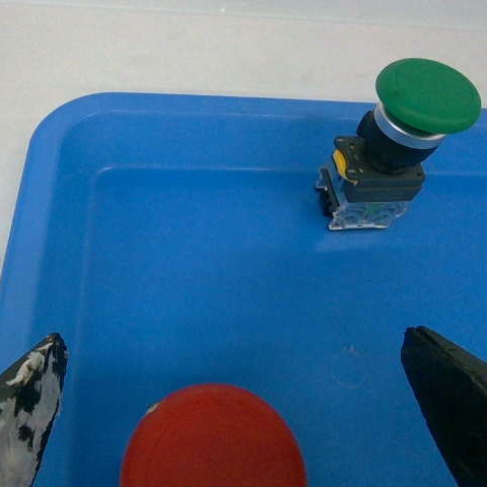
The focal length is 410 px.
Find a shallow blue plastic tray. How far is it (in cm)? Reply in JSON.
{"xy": [175, 254], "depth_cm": 18.5}
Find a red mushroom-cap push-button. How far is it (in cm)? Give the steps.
Pixel: (212, 437)
Opposite edges: (132, 435), (292, 435)
Span in the image = 292 - 132 = 160 px
Actual span ≈ 3.2 cm
Distance from the camera = focal length × actual span / span in the image = 410 × 3.2 / 160 = 8.2 cm
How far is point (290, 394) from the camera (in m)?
0.159
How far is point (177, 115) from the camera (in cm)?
19.3
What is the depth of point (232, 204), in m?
0.202
